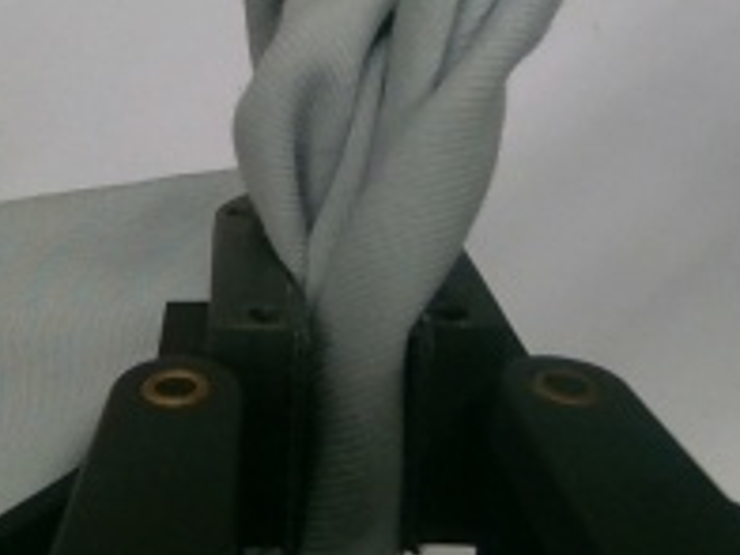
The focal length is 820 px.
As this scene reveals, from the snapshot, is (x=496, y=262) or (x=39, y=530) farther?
(x=496, y=262)

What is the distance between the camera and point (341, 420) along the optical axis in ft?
0.294

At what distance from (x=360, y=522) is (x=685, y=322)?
26.4 cm

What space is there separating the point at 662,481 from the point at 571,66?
294 millimetres

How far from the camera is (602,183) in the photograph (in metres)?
0.332

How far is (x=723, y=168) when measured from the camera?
0.338m

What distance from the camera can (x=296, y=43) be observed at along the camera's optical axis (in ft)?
0.292

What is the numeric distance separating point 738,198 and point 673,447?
0.294 metres

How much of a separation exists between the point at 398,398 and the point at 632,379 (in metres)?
0.254

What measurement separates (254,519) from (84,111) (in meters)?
0.263

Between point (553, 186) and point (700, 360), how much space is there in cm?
8.2

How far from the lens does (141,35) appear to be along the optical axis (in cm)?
31.6

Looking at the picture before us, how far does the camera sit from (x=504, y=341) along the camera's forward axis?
0.280ft

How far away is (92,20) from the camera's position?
12.35 inches

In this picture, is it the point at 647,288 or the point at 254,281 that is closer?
the point at 254,281

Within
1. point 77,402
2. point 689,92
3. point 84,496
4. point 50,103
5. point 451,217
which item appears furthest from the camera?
point 689,92

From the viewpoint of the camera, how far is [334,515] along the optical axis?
3.60 inches

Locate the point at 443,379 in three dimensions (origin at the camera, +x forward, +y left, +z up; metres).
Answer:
(0.084, -0.007, -0.010)

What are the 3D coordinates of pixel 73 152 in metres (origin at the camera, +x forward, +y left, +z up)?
(0.306, 0.116, 0.049)

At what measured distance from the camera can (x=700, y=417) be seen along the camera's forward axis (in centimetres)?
32.5

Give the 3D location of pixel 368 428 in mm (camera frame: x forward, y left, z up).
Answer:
(89, 1, -16)

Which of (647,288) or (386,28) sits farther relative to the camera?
(647,288)

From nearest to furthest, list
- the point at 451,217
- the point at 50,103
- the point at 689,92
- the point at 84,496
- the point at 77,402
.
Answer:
the point at 84,496 < the point at 451,217 < the point at 77,402 < the point at 50,103 < the point at 689,92
